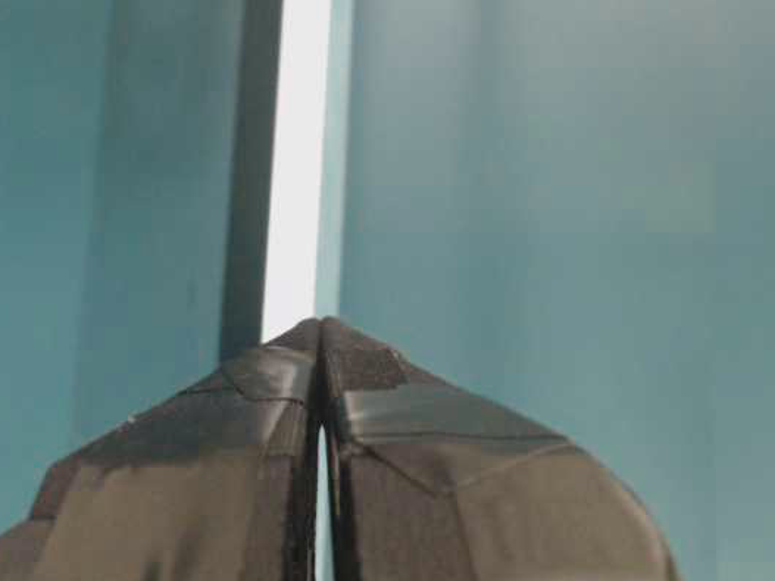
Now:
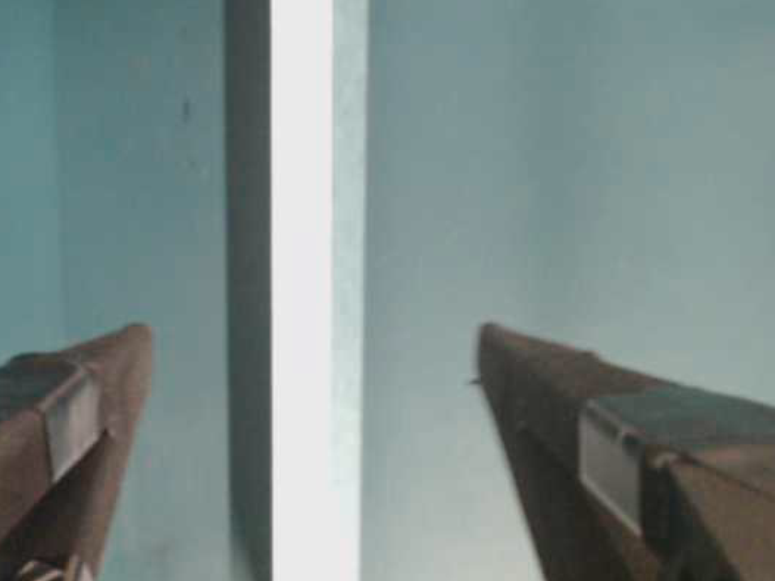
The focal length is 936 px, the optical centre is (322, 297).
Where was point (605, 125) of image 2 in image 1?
[533, 306]
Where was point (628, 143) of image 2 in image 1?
[553, 321]
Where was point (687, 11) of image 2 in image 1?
[594, 222]
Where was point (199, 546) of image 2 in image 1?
out of view
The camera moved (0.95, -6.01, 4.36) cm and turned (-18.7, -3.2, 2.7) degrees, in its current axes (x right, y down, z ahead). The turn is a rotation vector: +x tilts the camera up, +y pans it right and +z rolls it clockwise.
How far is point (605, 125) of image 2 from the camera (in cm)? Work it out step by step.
Same point in image 1: (533, 306)
Lens distortion: small
With the camera's turn undone = (533, 306) rotated by (18.7, 3.2, -2.7) degrees = (595, -24)
Parallax in y = -24 − 125 = -149 px
Pixels from centre = -24 − 297 = -321 px
Depth = (focal length × move down − pixels from centre × move ahead) / parallax = (936 × (-6.01) − (-321) × 4.36) / (-149) = (-5625.36 − (-1399.56)) / (-149) = -4225.8 / (-149) = 28.4 cm
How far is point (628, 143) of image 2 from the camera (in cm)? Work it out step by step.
Same point in image 1: (553, 321)
Lens distortion: small
With the camera's turn undone = (553, 321) rotated by (18.7, 3.2, -2.7) degrees = (616, -9)
Parallax in y = -9 − 143 = -152 px
Pixels from centre = -9 − 297 = -306 px
Depth = (focal length × move down − pixels from centre × move ahead) / parallax = (936 × (-6.01) − (-306) × 4.36) / (-152) = (-5625.36 − (-1334.16)) / (-152) = -4291.2 / (-152) = 28.2 cm
